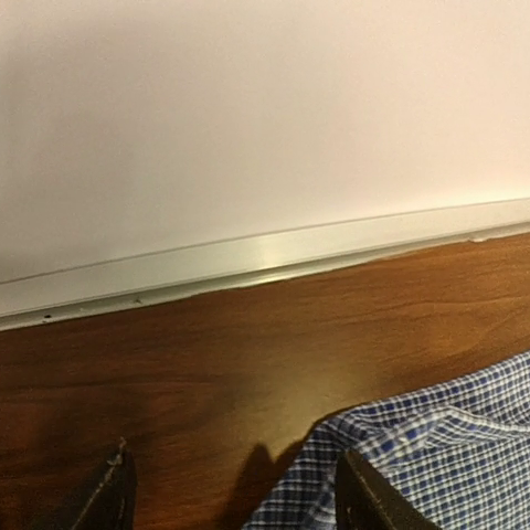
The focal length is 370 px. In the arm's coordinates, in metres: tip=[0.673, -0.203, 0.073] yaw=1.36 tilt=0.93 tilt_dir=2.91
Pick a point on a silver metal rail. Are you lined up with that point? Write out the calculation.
Silver metal rail: pixel (200, 271)
Spot straight below the gripper: (230, 467)
Error right in the picture ≈ -0.016 m
Error up in the picture ≈ 0.096 m
Picture right, in the arm's axes = (cos(yaw), sin(yaw)) = (cos(1.36), sin(1.36)) = (0.209, 0.978)
Picture up, in the arm's axes = (-sin(yaw), cos(yaw)) = (-0.978, 0.209)
Move = error right * picture right + error up * picture up = -0.016 * (0.209, 0.978) + 0.096 * (-0.978, 0.209) = (-0.097, 0.004) m
Goal = tip + move = (0.673, -0.203) + (-0.097, 0.004) = (0.576, -0.199) m
Distance to move = sqrt((-0.097)^2 + 0.004^2) = 0.097 m
Lined up (within 0.02 m)? 0.097 >= 0.02, so no
